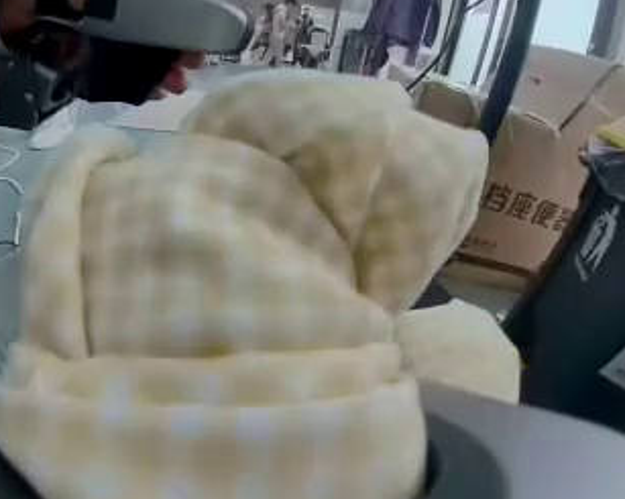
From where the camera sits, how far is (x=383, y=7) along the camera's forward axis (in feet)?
7.61

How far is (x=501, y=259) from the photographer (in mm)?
875

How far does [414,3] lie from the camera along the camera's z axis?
2221 mm

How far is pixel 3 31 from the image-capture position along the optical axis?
77 millimetres

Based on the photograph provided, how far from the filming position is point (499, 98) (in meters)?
0.42

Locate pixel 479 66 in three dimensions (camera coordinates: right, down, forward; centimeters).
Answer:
(115.0, -114.9, 179.2)

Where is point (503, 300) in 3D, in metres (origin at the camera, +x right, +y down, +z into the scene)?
(0.564, 0.153, 0.880)

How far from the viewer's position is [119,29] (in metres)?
0.10

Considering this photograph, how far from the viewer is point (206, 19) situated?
0.358 ft

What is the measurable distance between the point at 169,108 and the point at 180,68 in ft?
5.83

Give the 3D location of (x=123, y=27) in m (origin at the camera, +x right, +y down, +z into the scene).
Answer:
(-0.080, -0.100, 0.099)

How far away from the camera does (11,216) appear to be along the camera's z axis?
59.0 cm

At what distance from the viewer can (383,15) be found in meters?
2.34
